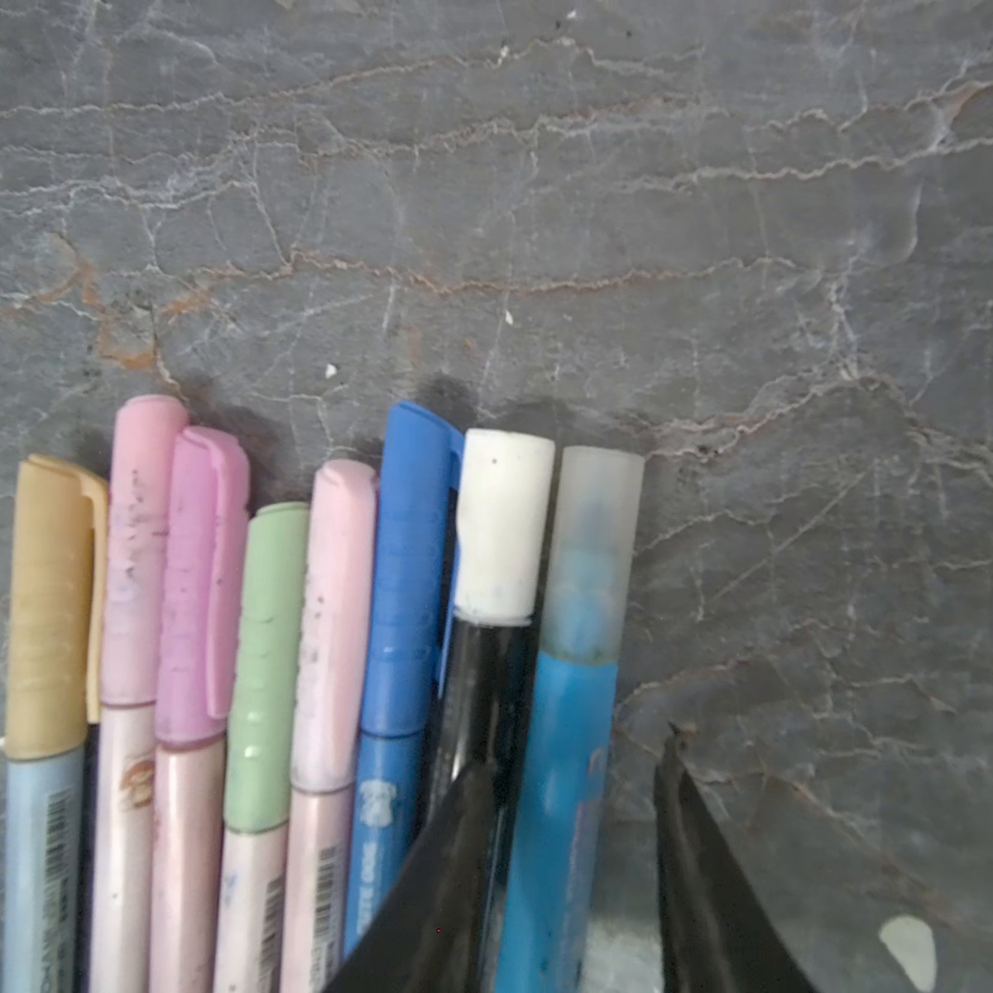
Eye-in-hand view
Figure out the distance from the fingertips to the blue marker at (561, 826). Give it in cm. 0.6 centimeters
